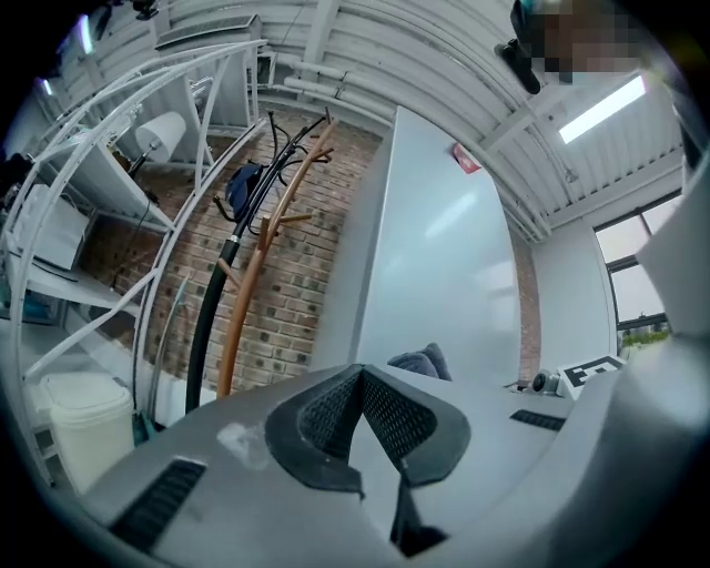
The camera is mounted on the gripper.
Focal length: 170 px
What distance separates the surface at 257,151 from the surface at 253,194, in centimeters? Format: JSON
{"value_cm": 69.8}
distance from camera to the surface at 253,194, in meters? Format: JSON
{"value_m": 0.526}
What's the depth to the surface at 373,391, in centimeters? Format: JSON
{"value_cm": 9.4}
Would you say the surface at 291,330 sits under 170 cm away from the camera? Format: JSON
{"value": true}
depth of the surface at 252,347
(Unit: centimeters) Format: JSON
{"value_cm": 64.3}
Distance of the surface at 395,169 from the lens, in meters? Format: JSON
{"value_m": 0.297}
